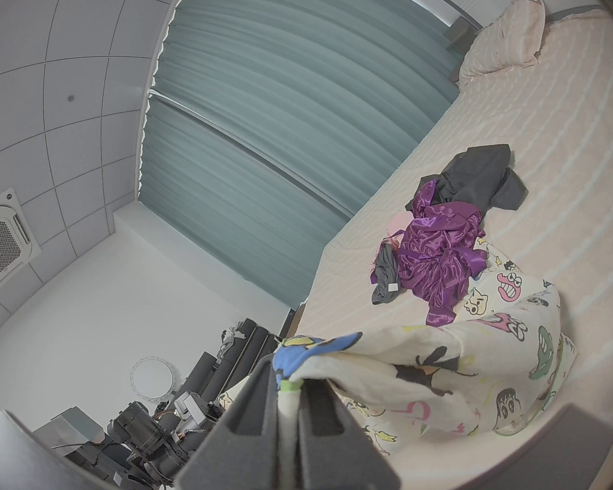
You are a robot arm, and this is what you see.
Along the optical axis, pixel (212, 235) is offset behind pixel (326, 101) by 1.06 m.
Comparing pixel (182, 166) and pixel (187, 213), the more distant object is pixel (187, 213).
The z-distance from the camera to pixel (185, 341) is 2.08 m.
The camera sees pixel (215, 205) at a depth of 2.18 m.
